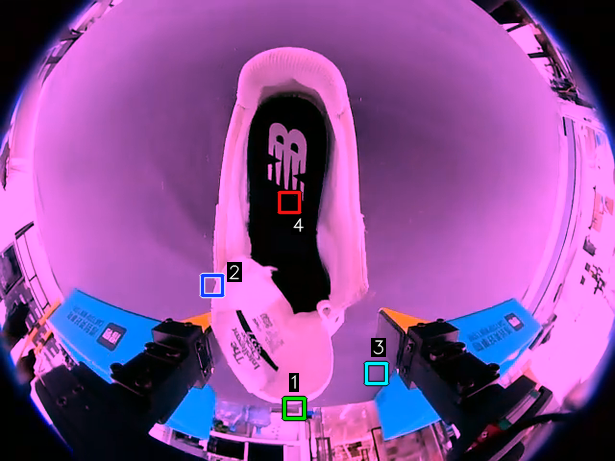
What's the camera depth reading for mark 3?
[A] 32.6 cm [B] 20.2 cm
A
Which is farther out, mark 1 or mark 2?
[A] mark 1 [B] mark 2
A
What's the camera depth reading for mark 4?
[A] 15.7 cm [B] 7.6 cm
A
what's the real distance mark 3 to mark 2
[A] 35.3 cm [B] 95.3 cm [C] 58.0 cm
A
